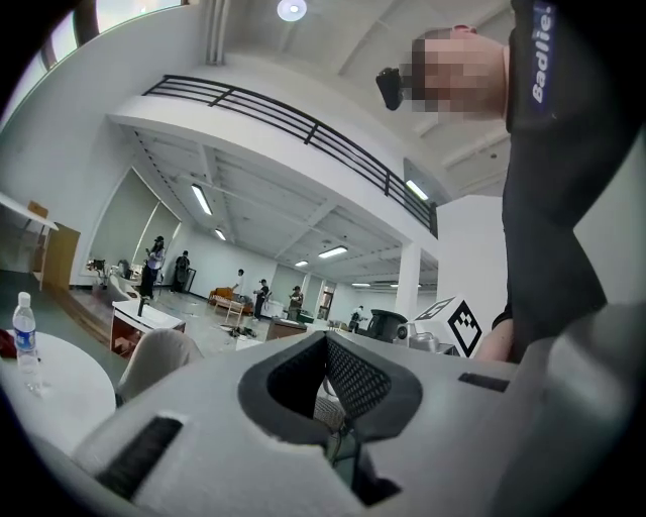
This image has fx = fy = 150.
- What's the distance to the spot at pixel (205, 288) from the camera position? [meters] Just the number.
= 4.430
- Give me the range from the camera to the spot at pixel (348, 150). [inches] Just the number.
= 83.1
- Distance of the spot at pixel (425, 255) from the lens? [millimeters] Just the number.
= 2576
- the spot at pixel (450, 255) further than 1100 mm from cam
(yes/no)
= yes
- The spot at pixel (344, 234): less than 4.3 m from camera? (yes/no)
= yes
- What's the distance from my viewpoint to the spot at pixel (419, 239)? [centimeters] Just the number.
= 236.0
